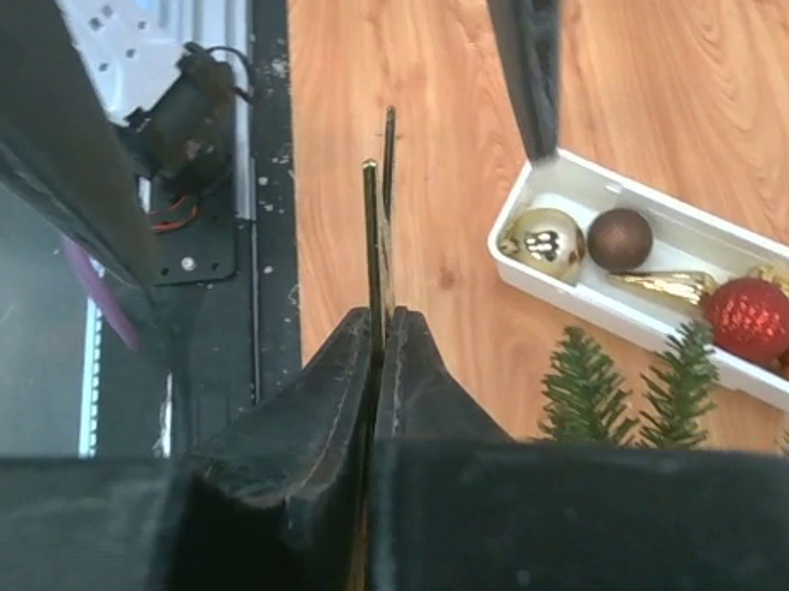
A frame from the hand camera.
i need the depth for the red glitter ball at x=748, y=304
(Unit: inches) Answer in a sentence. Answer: I'd estimate 18.9 inches.
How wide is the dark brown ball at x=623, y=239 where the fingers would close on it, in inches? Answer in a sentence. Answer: My estimate is 1.8 inches.
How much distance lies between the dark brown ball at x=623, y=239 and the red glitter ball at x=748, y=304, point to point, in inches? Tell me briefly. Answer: Estimated: 3.7 inches.
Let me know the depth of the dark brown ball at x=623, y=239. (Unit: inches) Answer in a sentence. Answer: I'd say 20.8 inches.
